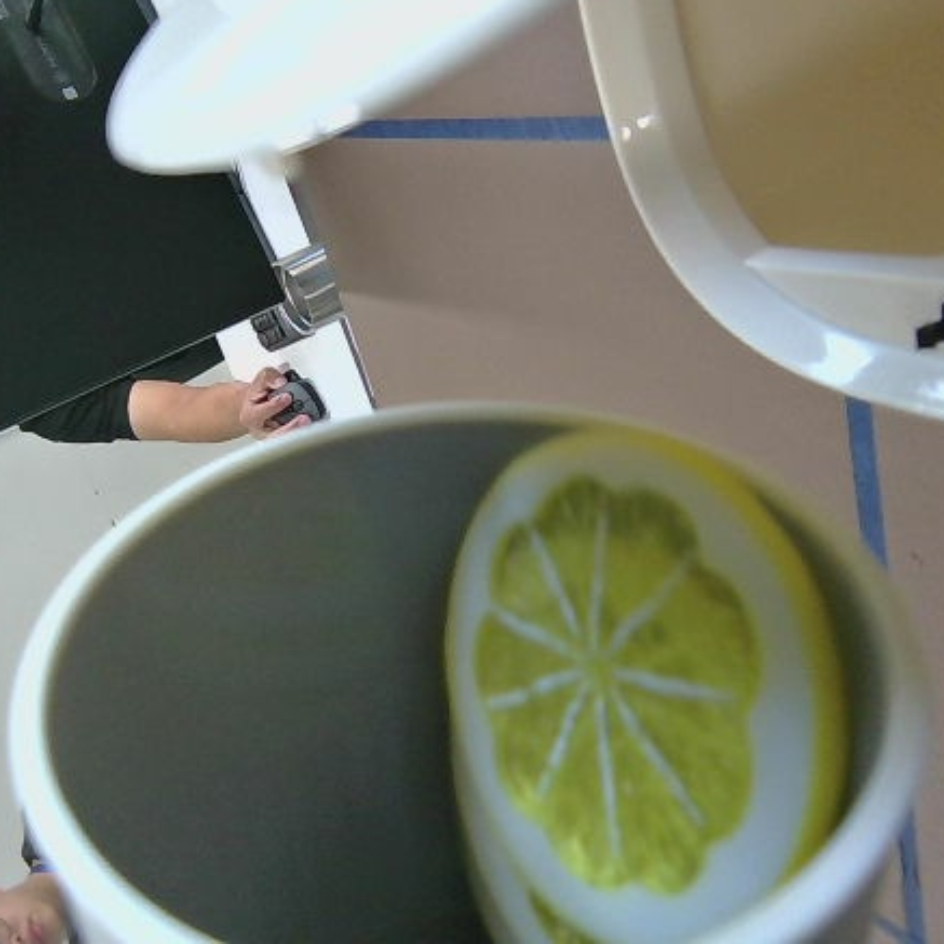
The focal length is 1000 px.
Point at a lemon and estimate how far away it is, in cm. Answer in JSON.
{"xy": [649, 675], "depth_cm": 10.7}
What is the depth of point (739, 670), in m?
0.103
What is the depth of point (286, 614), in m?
0.133
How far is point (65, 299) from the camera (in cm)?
63.0
